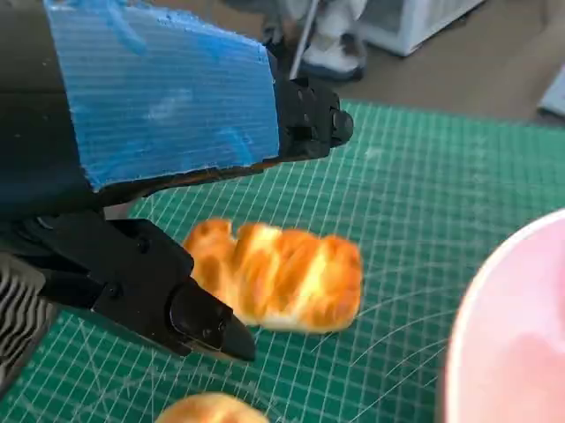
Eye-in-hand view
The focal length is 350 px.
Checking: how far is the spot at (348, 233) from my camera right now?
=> ~25 cm
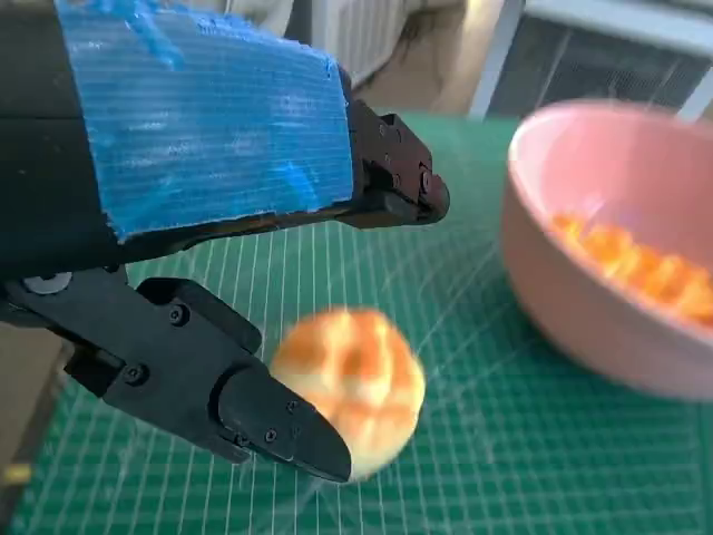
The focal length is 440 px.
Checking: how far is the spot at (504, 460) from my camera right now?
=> ~21 cm
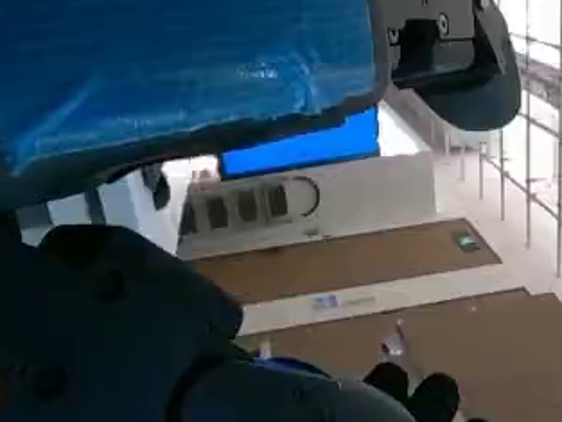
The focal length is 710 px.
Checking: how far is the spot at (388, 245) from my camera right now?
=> ~490 cm
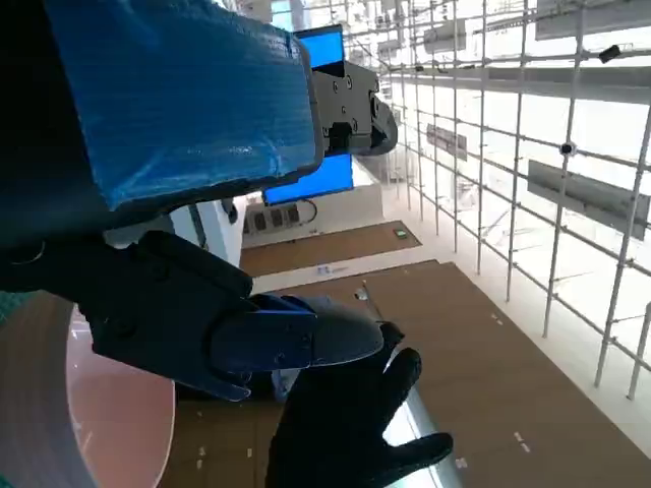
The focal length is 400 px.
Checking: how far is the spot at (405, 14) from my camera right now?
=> ~476 cm
